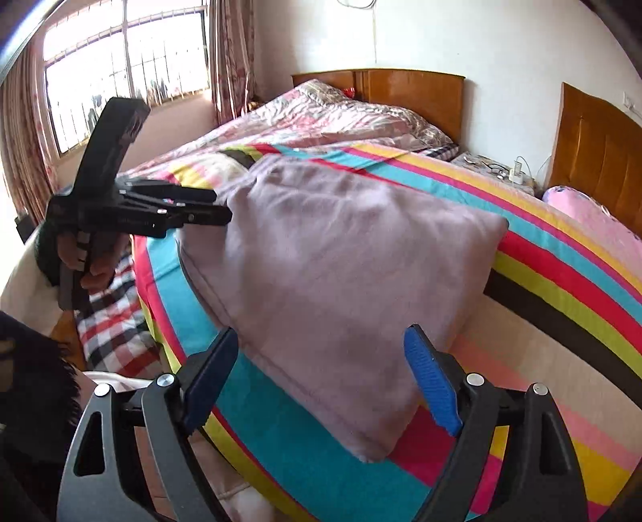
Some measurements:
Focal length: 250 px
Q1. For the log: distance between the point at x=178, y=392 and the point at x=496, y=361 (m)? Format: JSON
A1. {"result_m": 0.219}

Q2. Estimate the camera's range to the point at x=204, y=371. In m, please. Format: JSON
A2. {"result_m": 0.078}

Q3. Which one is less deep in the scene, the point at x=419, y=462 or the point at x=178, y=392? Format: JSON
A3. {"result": "point at x=178, y=392"}

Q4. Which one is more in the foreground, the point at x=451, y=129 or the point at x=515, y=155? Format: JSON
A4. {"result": "point at x=515, y=155"}

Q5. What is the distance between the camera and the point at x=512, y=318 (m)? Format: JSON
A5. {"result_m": 0.186}

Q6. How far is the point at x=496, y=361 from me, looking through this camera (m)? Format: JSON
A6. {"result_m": 0.159}

